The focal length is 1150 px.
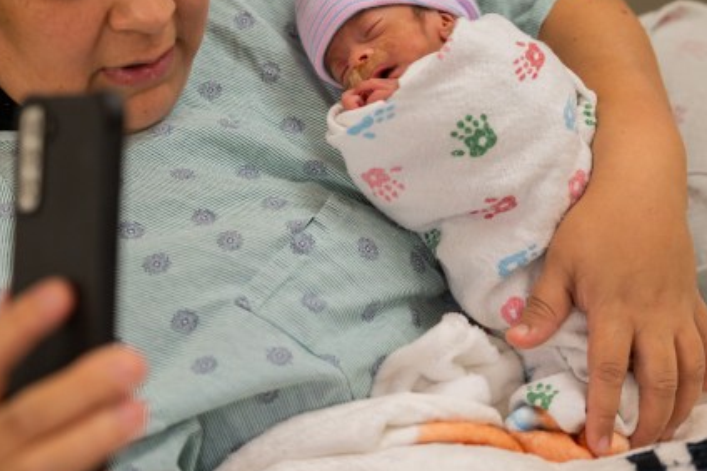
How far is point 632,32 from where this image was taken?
119 cm

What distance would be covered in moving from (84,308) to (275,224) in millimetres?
468

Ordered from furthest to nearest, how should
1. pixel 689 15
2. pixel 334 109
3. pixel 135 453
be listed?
pixel 689 15 > pixel 334 109 > pixel 135 453

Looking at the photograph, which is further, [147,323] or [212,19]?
[212,19]

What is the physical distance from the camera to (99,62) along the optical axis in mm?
952

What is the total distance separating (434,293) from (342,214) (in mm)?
113

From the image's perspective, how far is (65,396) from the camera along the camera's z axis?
512 mm

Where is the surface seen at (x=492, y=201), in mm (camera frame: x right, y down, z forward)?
(118, -29, 978)

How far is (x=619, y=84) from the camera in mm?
1115

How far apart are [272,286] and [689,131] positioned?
1.90ft

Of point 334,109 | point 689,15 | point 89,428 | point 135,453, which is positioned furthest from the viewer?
point 689,15

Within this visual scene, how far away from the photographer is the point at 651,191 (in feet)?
3.40

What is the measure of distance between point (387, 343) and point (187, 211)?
207 millimetres

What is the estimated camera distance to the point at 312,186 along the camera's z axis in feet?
3.49

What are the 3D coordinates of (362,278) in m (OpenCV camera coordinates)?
(0.01, 0.04, 1.00)

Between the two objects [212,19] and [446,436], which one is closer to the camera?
[446,436]

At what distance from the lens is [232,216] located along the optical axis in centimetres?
100

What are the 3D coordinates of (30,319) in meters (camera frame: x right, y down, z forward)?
(-0.14, 0.04, 0.52)

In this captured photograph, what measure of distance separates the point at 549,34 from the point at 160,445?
0.60m

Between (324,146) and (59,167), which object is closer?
(59,167)

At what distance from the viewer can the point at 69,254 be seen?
0.54m

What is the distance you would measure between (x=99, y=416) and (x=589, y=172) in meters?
0.63

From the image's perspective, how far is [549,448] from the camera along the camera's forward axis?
954 millimetres
